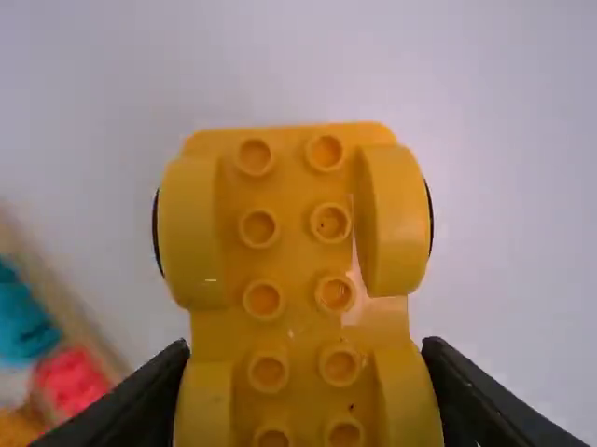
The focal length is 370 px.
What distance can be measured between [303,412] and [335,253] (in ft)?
0.11

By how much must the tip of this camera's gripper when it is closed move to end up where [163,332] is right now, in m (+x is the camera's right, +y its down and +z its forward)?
(-0.095, 0.036, 0.145)

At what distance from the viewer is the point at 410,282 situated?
73 millimetres

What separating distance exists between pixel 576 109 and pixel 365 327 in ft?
0.76

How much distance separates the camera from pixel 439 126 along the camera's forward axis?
222 mm

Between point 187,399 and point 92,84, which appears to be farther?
point 92,84

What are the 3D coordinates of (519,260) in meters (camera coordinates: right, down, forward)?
(0.138, 0.022, 0.235)

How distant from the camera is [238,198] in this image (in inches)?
2.94

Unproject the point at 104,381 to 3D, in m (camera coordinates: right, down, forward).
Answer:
(-0.130, 0.100, 0.233)

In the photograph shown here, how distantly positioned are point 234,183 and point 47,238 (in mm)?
217

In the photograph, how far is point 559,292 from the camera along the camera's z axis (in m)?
0.24

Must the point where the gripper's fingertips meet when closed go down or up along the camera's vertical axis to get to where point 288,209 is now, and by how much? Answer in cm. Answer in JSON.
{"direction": "up", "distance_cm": 3.8}

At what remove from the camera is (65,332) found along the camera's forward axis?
23.5 centimetres

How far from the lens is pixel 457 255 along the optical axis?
0.23m

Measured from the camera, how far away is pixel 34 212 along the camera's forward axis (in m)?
0.23

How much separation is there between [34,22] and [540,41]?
0.30 meters

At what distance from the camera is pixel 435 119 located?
0.727 feet

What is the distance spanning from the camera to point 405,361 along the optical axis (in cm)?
7.4

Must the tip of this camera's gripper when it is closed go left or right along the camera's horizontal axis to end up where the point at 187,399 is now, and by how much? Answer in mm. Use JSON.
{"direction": "left", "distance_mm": 23}

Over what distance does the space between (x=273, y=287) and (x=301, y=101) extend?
0.17 metres

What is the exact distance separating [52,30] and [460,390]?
272 millimetres

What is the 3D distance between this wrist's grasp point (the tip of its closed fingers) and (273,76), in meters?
0.18

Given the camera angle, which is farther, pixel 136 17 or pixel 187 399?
pixel 136 17

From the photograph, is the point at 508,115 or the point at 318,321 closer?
the point at 318,321

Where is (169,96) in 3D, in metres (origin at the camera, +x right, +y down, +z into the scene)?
(-0.083, -0.079, 0.218)
